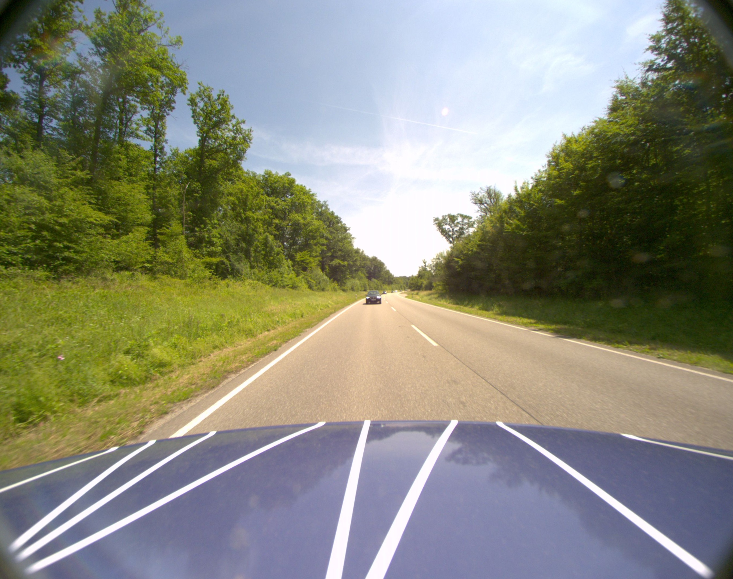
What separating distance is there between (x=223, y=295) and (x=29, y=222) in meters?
8.87

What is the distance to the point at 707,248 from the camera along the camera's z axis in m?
11.5

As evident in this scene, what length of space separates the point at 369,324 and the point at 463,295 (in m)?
21.0

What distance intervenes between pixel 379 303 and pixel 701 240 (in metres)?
22.9

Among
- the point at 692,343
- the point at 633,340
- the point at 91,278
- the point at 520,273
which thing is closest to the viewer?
the point at 692,343

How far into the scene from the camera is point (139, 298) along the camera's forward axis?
34.2 feet

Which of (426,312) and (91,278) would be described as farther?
(426,312)

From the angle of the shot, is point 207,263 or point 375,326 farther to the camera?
point 207,263

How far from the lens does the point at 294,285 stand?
34.0 m

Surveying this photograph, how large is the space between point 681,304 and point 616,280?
4429 millimetres

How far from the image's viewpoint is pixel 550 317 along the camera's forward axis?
13.5 metres

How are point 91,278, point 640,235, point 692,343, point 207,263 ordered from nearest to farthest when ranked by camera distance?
point 692,343 < point 91,278 < point 640,235 < point 207,263

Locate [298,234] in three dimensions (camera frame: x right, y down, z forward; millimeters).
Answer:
(-15009, -12438, 55305)

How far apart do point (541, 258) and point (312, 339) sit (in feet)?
57.3

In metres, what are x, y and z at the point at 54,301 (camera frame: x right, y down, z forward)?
(-9.05, 0.25, 7.43)

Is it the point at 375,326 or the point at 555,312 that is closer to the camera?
the point at 375,326

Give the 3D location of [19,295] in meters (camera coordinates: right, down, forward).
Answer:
(-9.94, 0.09, 7.33)

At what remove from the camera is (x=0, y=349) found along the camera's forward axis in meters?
4.89

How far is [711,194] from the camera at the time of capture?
10.8 m

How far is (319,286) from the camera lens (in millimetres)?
43909

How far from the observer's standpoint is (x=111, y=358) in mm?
5933

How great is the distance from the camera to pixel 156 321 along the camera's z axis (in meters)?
8.63

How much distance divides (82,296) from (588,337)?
15.5m
